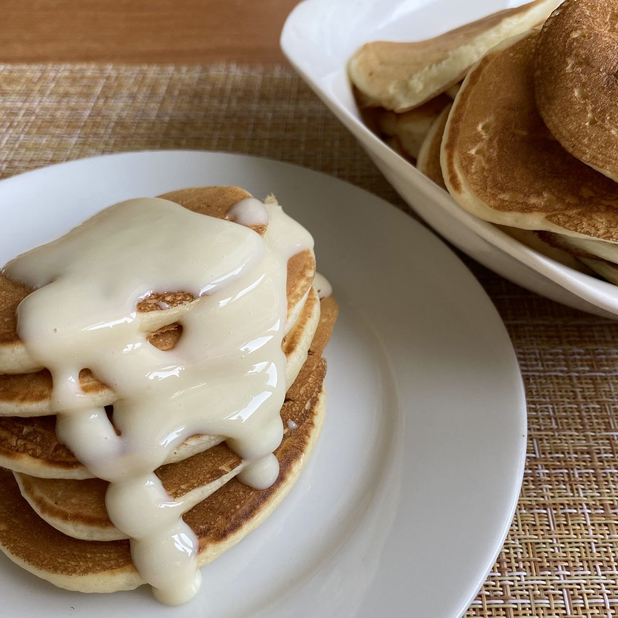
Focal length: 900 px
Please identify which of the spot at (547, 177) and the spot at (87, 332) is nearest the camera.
the spot at (87, 332)

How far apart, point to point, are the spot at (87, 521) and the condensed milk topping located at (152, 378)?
approximately 4.2 centimetres

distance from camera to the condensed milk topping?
approximately 22.5 centimetres

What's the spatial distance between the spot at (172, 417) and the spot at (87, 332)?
approximately 3.0 centimetres

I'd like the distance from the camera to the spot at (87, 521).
approximately 23.3 centimetres

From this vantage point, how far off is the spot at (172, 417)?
approximately 22.7 centimetres

